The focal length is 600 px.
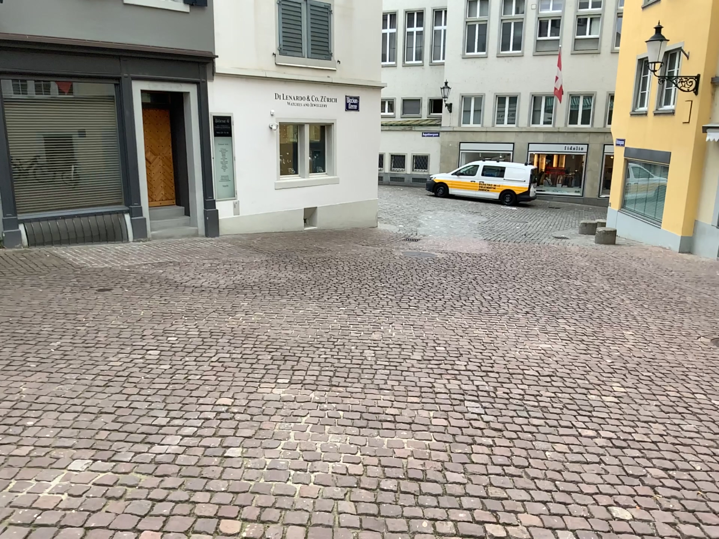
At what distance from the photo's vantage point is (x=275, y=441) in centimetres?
335

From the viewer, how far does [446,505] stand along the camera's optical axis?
9.18 feet

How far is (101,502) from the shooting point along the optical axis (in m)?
2.65

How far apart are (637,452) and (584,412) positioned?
0.59 m

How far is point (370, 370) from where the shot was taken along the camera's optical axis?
4.82 metres

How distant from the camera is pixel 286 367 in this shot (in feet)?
15.7

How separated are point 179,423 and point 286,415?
2.09 ft

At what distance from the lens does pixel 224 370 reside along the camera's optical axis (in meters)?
4.64

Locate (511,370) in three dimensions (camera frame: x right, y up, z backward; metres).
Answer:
(1.31, -0.84, -4.97)

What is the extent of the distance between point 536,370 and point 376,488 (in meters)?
2.54

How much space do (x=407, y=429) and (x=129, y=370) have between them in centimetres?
227

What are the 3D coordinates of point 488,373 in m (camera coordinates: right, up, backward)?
(1.10, -0.84, -4.87)

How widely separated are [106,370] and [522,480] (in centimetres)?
313

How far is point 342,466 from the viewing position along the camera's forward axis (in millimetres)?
3104

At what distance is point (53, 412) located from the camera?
3629 mm

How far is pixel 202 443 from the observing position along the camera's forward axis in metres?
3.27

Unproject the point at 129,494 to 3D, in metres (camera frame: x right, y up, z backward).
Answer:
(-1.02, -1.02, -2.73)
